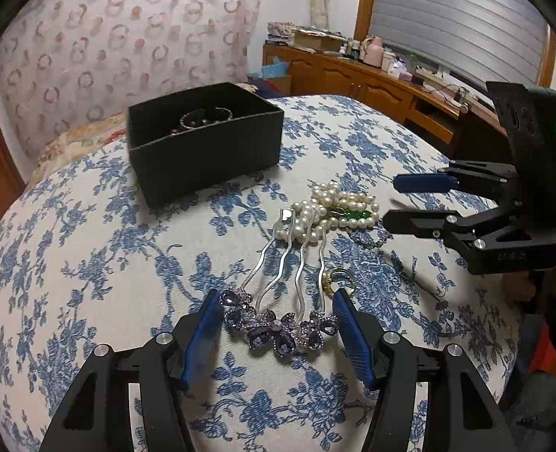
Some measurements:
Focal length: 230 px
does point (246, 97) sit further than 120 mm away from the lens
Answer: Yes
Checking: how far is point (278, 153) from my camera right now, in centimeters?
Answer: 20.9
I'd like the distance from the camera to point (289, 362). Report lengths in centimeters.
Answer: 10.8
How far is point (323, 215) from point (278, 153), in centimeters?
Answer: 7.9
